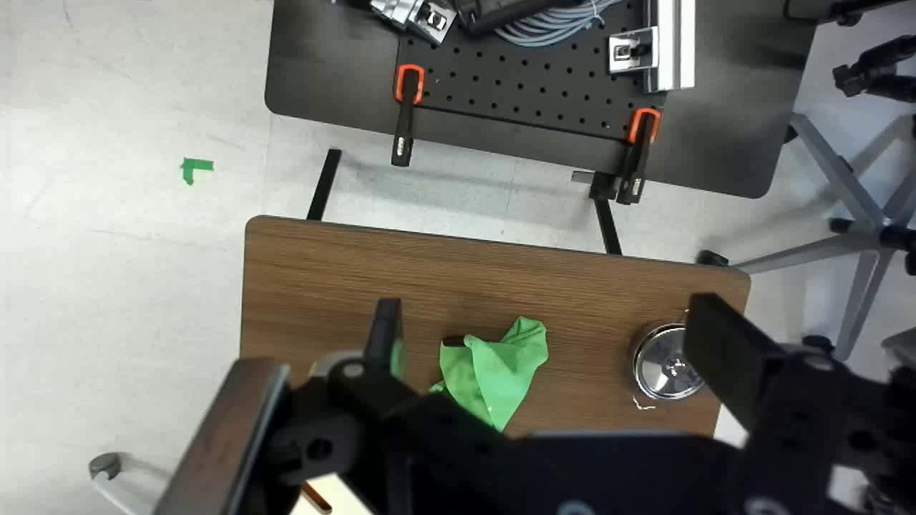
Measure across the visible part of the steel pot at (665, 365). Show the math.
Real size ~ 10.1 cm
Opposite edges: (651, 329), (676, 400)
Size in pixels = sqrt((676 - 651)**2 + (400 - 329)**2) = 75 px
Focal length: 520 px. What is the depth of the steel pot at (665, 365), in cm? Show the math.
Distance = focal length * real size / size in pixels = 520 * 10.1 / 75 = 70.0 cm
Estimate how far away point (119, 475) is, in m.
1.513
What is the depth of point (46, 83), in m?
1.291
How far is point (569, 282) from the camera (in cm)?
65.4
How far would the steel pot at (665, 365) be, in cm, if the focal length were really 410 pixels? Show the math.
Distance = focal length * real size / size in pixels = 410 * 10.1 / 75 = 55.2 cm
